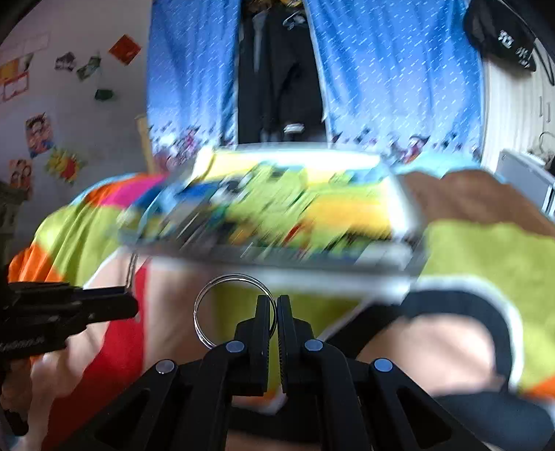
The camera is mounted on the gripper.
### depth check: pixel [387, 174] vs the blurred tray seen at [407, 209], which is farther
pixel [387, 174]

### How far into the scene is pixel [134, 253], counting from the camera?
9.7 inches

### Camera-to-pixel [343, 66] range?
26.2 inches

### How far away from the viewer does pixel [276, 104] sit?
34.3 inches

